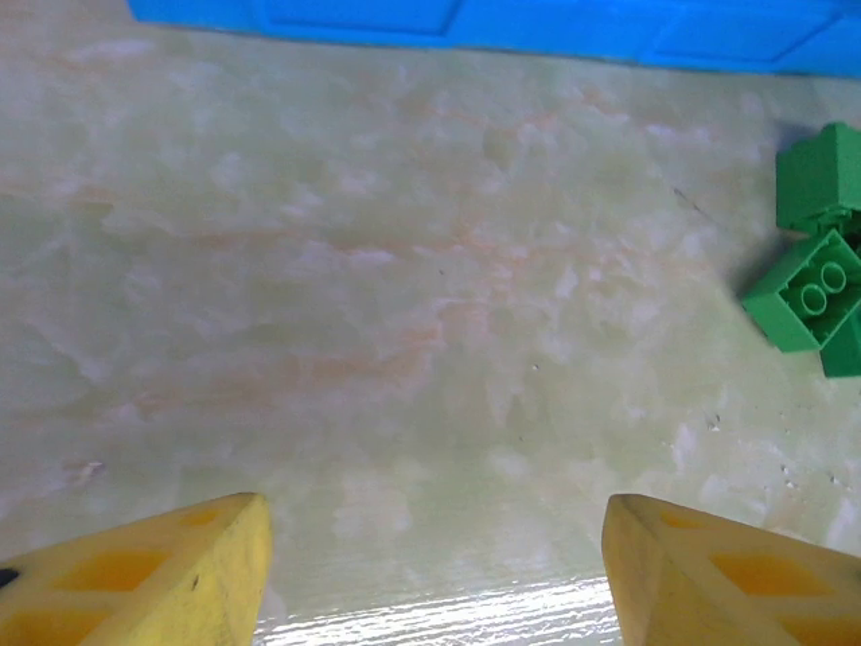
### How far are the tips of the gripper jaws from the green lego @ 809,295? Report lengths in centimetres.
21.8 centimetres

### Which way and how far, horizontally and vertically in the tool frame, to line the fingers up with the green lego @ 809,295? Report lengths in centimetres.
16.3 centimetres to the right, then 3.0 centimetres down

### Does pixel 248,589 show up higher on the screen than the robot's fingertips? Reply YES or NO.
NO

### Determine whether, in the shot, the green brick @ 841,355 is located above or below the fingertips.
above

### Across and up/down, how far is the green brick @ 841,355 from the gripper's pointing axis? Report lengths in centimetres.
18.3 centimetres to the right, then 5.7 centimetres down

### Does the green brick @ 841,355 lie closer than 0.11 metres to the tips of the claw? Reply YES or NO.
NO

